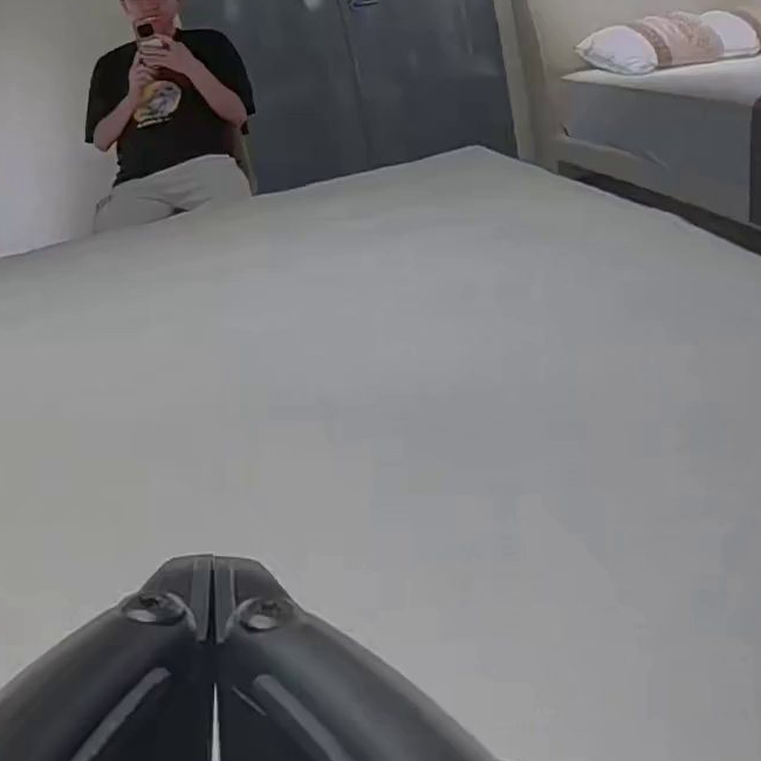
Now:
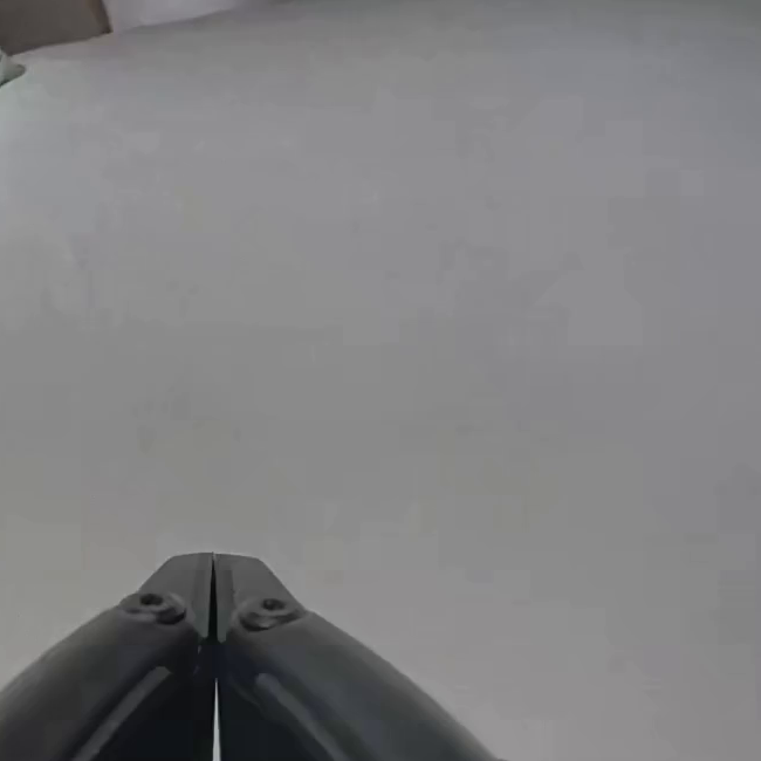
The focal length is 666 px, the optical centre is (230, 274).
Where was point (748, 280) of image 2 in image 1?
[408, 437]
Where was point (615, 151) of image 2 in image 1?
[321, 347]
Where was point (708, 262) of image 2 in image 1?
[375, 429]
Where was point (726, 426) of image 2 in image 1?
[359, 558]
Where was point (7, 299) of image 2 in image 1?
out of view
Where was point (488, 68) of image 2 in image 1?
[237, 286]
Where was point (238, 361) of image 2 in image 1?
out of view
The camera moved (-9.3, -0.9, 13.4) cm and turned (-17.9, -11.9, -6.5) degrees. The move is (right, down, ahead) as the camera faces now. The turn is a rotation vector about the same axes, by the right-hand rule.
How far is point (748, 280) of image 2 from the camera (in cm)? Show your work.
Match in image 1: (408, 437)
Lens distortion: too large to triangulate
Depth by eye ≈ 33.4 cm
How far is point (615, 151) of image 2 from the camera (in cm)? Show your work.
Match in image 1: (321, 347)
Lens distortion: too large to triangulate
Depth by eye ≈ 49.9 cm
